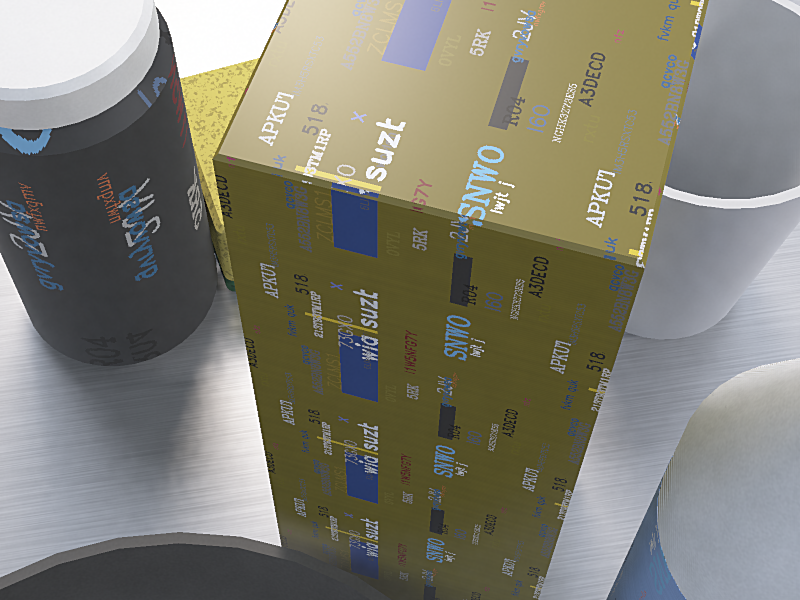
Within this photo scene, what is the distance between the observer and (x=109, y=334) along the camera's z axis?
1.315 feet

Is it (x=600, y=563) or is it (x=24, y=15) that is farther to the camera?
(x=600, y=563)

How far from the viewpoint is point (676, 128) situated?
20.6cm

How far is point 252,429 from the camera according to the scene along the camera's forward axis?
1.358ft

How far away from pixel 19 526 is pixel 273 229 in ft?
0.721

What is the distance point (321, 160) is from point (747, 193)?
26.3 centimetres

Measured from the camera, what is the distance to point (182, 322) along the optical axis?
1.361 ft

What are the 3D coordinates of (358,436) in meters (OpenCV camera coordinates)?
(-0.009, 0.028, 0.272)

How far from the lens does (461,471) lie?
27.2 centimetres

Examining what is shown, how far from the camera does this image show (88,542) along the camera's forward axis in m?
0.394

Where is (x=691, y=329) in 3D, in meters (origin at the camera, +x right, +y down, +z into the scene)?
(0.094, 0.010, 0.427)

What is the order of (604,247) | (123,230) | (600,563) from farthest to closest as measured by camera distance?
(600,563) > (123,230) > (604,247)

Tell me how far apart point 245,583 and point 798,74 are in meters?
0.218

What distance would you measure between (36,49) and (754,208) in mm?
187

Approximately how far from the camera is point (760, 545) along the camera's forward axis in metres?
0.243

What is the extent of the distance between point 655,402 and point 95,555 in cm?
18.4

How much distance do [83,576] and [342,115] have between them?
0.179 metres

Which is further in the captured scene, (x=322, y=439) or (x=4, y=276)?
(x=4, y=276)

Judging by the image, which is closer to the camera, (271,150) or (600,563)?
(271,150)

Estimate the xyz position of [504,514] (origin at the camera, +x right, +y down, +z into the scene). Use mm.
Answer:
(23, 46, 284)

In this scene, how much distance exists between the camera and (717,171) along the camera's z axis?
439 millimetres

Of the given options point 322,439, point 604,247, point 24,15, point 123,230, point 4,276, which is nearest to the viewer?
point 604,247

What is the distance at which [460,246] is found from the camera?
0.202 metres
